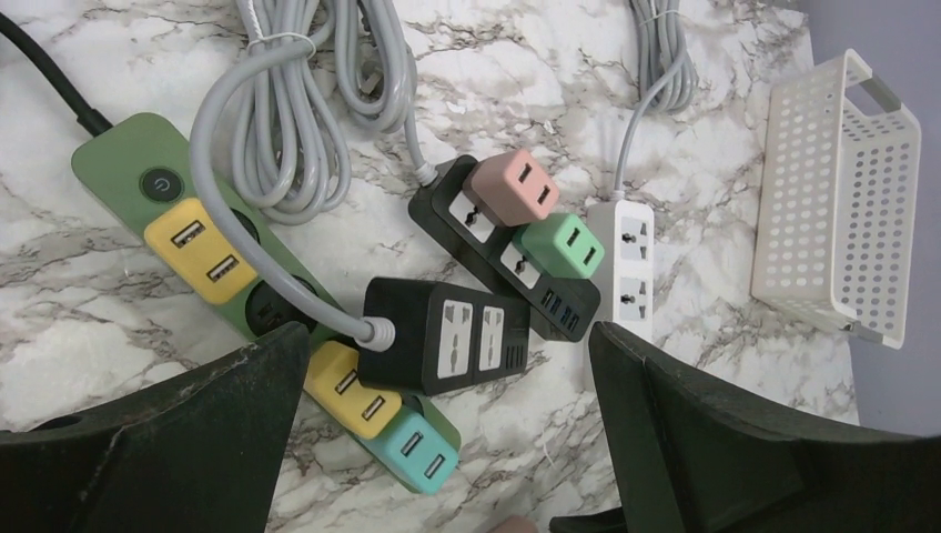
| the black strip at <555, 310> range from camera (centimetres) | 35 |
| the pink plug at <509, 191> range from camera (centimetres) | 27 |
| the mint plug at <560, 247> range from camera (centimetres) | 29 |
| the white strip at <623, 261> range from camera (centimetres) | 39 |
| the green strip at <117, 168> range from camera (centimetres) | 21 |
| the teal plug at <420, 453> range from camera (centimetres) | 23 |
| the black cube socket axial distance ahead of gripper (centimetres) | 4 |
